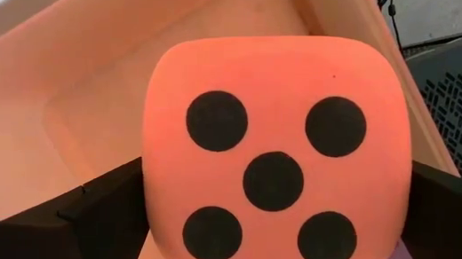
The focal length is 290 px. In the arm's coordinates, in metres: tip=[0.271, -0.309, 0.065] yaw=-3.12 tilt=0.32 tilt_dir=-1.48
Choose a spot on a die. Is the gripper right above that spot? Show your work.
Die: at (276, 149)
Spot straight below the gripper: (267, 161)
Offset right in the picture: about 0.000 m
Offset up in the picture: about 0.010 m
Picture right, in the arm's axes = (cos(yaw), sin(yaw)) = (cos(-3.12), sin(-3.12)) = (-1.000, -0.022)
Picture up, in the arm's axes = (-sin(yaw), cos(yaw)) = (0.022, -1.000)
Move = offset right * picture right + offset up * picture up = 0.000 * (-1.000, -0.022) + 0.010 * (0.022, -1.000) = (0.000, -0.010) m
Goal = tip + move = (0.271, -0.309) + (0.000, -0.010) = (0.271, -0.319) m
Length of the move = sqrt(0.000^2 + (-0.010)^2) = 0.010 m
Lined up (within 0.02 m)? 0.010 < 0.02, so yes
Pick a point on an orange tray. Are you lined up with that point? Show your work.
Orange tray: at (49, 85)
Spot straight below the gripper: (267, 161)
Offset right in the picture: about -0.114 m
Offset up in the picture: about 0.031 m
Picture right, in the arm's axes = (cos(yaw), sin(yaw)) = (cos(-3.12), sin(-3.12)) = (-1.000, -0.022)
Picture up, in the arm's axes = (-sin(yaw), cos(yaw)) = (0.022, -1.000)
Move = offset right * picture right + offset up * picture up = -0.114 * (-1.000, -0.022) + 0.031 * (0.022, -1.000) = (0.115, -0.028) m
Goal = tip + move = (0.271, -0.309) + (0.115, -0.028) = (0.386, -0.337) m
Length of the move = sqrt(0.115^2 + (-0.028)^2) = 0.118 m
Lined up (within 0.02 m)? 0.118 >= 0.02, so no
